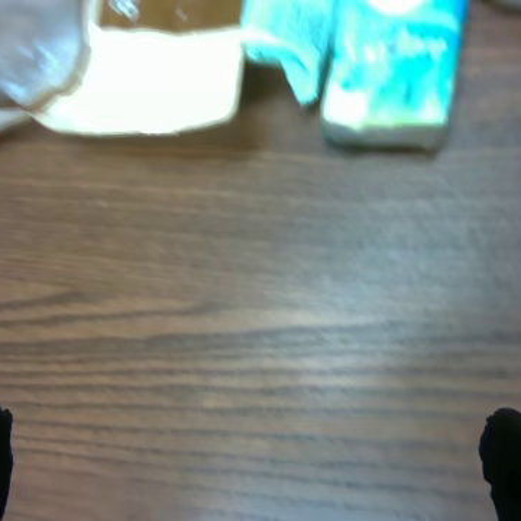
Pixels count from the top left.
TCP correction for the teal packet @ [390, 87] (centimeters) = right: 5.2 / up: 5.6
the teal packet @ [390, 87] forward separation from the fingertips along the approach axis (centimeters) = 12.7
